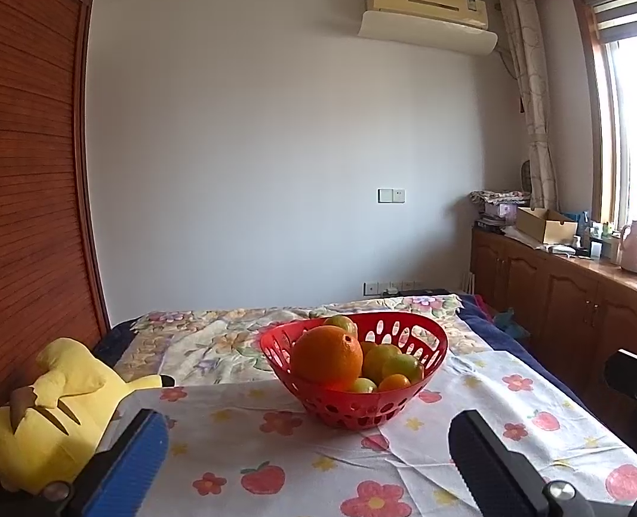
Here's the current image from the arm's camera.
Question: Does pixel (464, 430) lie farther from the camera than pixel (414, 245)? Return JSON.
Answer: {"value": false}

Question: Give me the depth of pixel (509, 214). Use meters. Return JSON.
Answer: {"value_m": 2.00}

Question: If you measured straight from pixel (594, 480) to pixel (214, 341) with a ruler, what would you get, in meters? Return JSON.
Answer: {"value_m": 1.20}

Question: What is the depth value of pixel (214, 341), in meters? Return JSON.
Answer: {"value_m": 1.25}

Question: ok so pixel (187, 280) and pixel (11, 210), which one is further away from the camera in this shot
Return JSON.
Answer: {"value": "pixel (187, 280)"}

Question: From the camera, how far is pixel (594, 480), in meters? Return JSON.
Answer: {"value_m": 0.27}

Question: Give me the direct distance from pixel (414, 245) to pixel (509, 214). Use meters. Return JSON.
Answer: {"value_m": 0.65}

